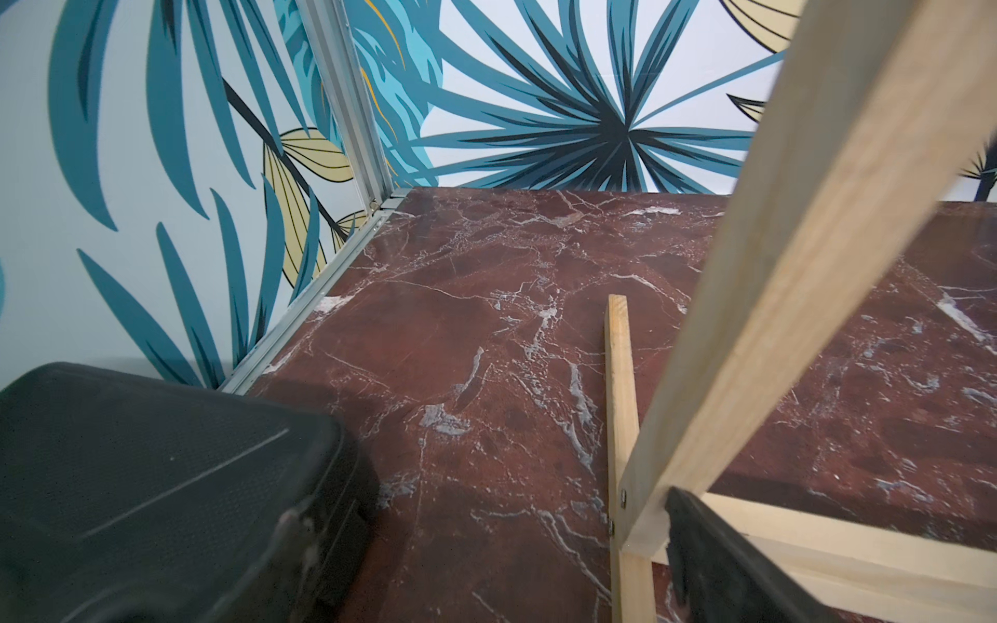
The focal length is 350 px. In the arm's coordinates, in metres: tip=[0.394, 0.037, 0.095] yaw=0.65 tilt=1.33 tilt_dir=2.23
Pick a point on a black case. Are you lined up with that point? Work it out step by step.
Black case: at (188, 502)
Going straight down, the gripper lands at: (505, 593)
Offset right in the picture ≈ -0.112 m
Offset up in the picture ≈ 0.013 m
Picture right, in the arm's axes = (cos(yaw), sin(yaw)) = (cos(0.65), sin(0.65)) = (0.796, 0.605)
Picture up, in the arm's axes = (-sin(yaw), cos(yaw)) = (-0.605, 0.796)
Move = offset right × picture right + offset up × picture up = -0.112 × (0.796, 0.605) + 0.013 × (-0.605, 0.796) = (-0.097, -0.057) m
Goal = tip + move = (0.394, 0.037) + (-0.097, -0.057) = (0.297, -0.020) m
Distance to move = √((-0.097)² + (-0.057)²) = 0.113 m
Lined up (within 0.02 m)? 0.113 ≥ 0.02, so no
